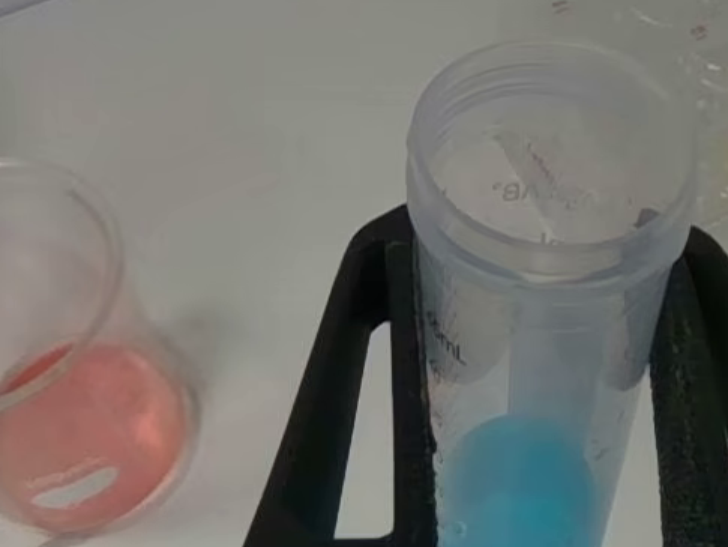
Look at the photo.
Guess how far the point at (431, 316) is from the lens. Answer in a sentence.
The scene depth at the point at (431, 316) is 4.5 inches.
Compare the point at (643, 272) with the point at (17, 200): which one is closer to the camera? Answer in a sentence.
The nearer to the camera, of the point at (643, 272) and the point at (17, 200), is the point at (643, 272).
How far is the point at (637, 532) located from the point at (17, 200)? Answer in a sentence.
The real-world distance between the point at (637, 532) and the point at (17, 200) is approximately 8.9 inches.
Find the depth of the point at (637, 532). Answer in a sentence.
Looking through the camera, the point at (637, 532) is about 12.8 inches away.
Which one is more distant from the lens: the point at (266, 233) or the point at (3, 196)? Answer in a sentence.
From the camera's viewpoint, the farther of the point at (266, 233) and the point at (3, 196) is the point at (266, 233).
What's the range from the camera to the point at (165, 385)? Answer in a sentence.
In camera coordinates, the point at (165, 385) has a depth of 13.9 inches.
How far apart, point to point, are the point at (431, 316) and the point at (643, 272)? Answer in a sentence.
Measured in 3D, the distance from the point at (431, 316) to the point at (643, 272) is 1.0 inches.
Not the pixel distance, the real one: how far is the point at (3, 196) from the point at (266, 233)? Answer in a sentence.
The distance separating the point at (3, 196) and the point at (266, 233) is roughly 5.0 inches.
